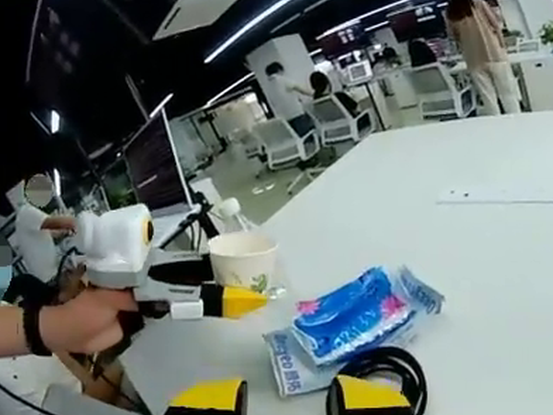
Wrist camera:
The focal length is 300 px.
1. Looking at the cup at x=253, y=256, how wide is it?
0.063 m
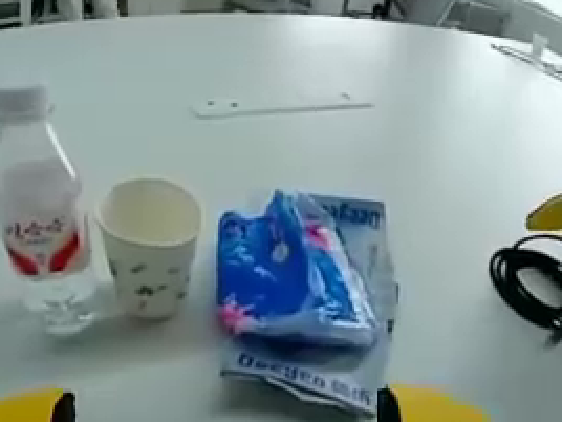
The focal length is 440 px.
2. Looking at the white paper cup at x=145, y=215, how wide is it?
0.054 m
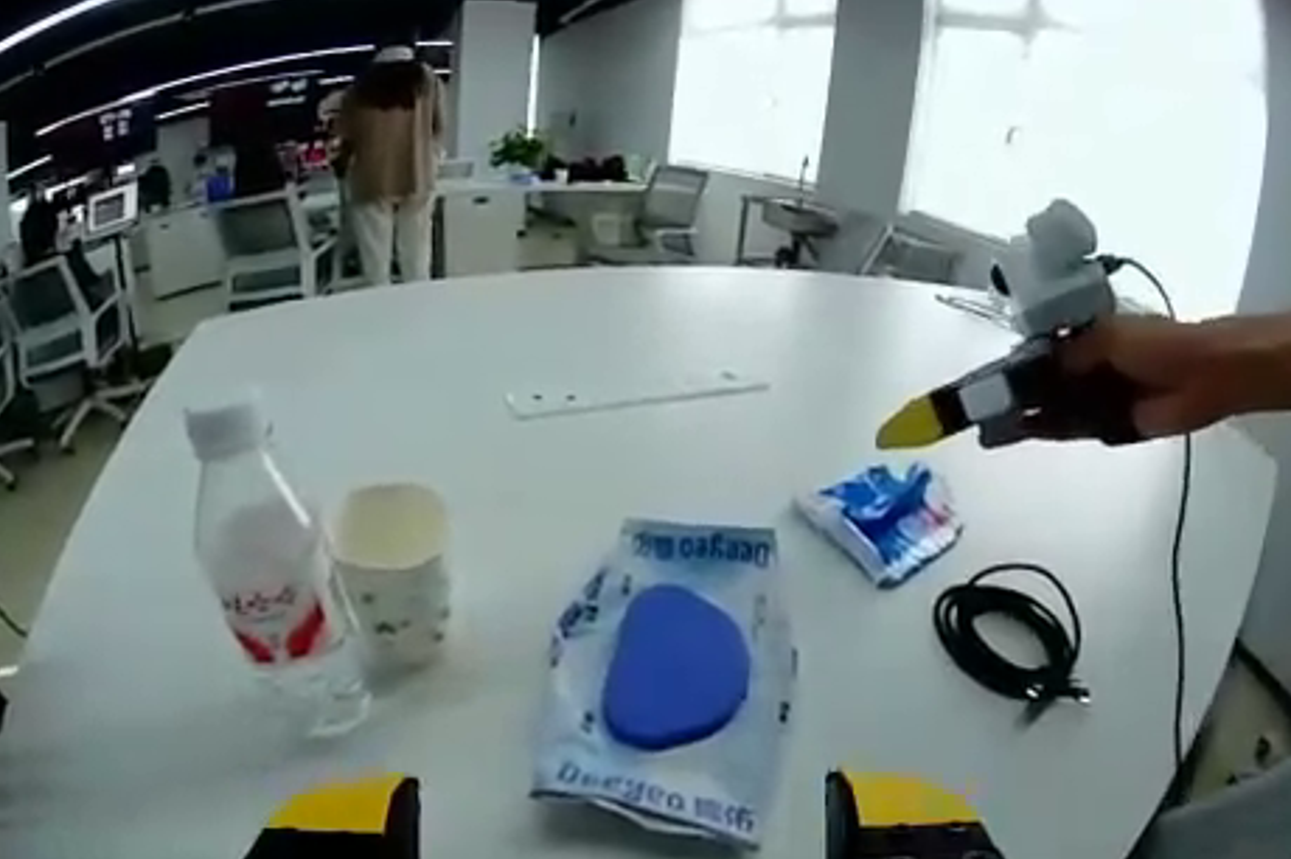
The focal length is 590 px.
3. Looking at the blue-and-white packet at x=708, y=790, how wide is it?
0.129 m
